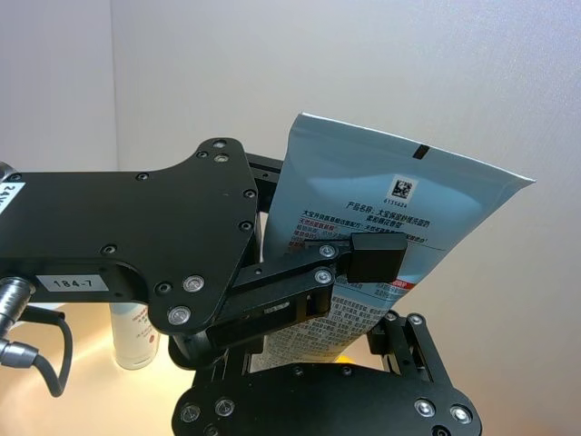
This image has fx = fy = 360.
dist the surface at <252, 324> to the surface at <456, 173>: 7.4 centimetres
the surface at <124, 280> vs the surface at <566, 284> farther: the surface at <566, 284>
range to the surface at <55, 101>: 55.3 centimetres
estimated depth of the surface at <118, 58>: 63.0 centimetres
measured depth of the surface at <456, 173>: 10.1 centimetres
